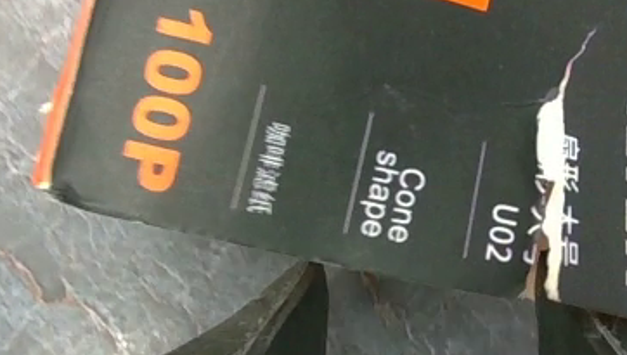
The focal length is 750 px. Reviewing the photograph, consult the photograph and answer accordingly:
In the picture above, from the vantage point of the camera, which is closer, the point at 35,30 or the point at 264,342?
the point at 264,342

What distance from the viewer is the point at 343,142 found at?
10.7cm

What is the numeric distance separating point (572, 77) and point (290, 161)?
0.045 metres

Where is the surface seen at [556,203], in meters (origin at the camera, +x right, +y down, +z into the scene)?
(0.037, 0.004, 0.108)

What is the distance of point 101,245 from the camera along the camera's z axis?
163 millimetres

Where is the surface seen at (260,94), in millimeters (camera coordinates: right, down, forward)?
(-7, -12, 107)

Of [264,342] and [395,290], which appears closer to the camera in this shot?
[264,342]

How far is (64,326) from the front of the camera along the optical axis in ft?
0.530

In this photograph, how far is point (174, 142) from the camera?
0.107m

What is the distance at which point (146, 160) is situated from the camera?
10.7 cm

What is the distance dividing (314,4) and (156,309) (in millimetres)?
82

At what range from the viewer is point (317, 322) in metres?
0.138

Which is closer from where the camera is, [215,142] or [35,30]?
[215,142]

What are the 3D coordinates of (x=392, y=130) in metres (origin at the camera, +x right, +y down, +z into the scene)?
(0.012, -0.007, 0.108)

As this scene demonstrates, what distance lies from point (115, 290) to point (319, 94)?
77mm

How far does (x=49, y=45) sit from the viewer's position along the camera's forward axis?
16.4 cm

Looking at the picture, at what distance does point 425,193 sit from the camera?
0.353 feet

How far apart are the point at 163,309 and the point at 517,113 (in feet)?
0.293

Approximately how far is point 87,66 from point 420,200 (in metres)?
0.049

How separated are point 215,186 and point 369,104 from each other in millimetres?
24

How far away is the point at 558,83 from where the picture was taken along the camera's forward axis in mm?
110
